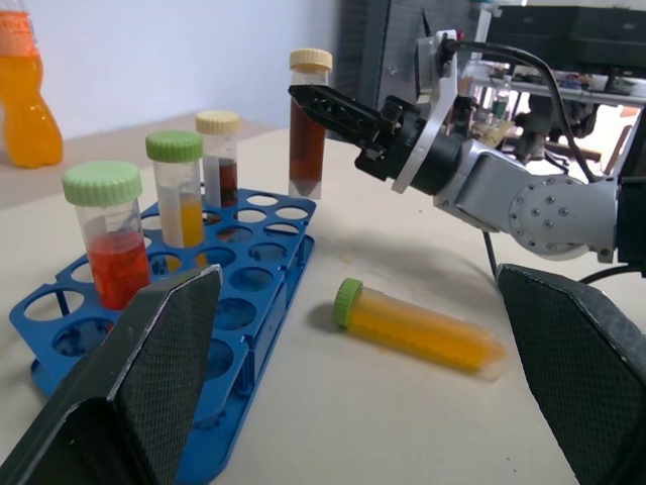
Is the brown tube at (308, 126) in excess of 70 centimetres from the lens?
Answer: No.
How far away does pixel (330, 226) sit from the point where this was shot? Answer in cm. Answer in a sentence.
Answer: Pixel (330, 226) sits about 41.7 centimetres away.
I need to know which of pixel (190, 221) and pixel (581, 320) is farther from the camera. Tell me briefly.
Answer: Farther: pixel (190, 221)
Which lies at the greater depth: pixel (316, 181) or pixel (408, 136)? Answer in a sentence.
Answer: Pixel (316, 181) is farther.
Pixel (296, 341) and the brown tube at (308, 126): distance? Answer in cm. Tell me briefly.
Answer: Roughly 16.5 centimetres.
